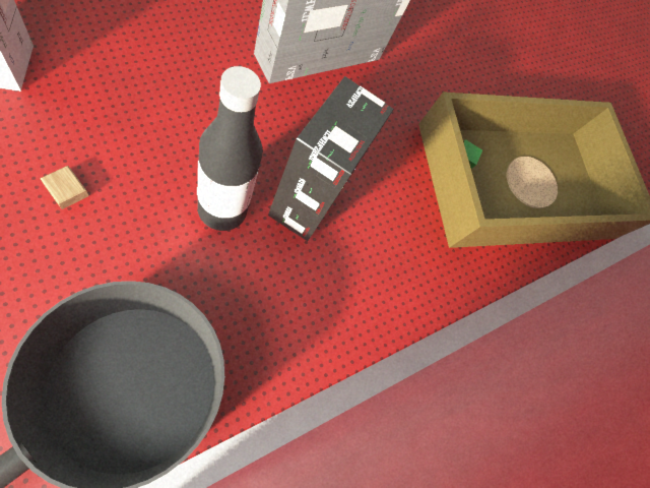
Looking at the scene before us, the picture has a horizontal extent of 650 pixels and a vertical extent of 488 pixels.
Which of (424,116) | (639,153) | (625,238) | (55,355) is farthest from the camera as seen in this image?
(625,238)

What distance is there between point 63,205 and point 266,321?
0.26 meters

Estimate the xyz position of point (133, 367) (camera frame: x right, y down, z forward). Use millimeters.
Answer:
(-197, 127, 467)

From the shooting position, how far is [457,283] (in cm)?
61.0

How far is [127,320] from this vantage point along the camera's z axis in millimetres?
481

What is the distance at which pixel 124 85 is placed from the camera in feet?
1.91

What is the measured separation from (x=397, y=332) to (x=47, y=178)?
438 mm

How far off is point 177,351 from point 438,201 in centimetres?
39.8

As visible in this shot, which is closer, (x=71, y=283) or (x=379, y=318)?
(x=71, y=283)

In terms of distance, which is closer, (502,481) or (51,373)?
(502,481)

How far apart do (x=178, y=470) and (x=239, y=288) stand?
0.69 m

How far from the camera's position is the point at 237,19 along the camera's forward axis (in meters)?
0.67

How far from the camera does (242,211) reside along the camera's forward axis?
51.9 centimetres

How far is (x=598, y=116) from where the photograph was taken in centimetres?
72.4

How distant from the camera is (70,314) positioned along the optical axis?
417mm

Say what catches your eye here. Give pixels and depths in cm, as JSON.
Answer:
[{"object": "box", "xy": [327, 157], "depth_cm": 41.7}, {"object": "bottle", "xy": [230, 153], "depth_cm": 40.5}, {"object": "pot", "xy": [111, 388], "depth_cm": 45.5}, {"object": "coaster", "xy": [531, 182], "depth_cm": 70.1}]

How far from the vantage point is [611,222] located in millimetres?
624

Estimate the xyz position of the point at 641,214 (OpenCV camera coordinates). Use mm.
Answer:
(447, -42, 643)
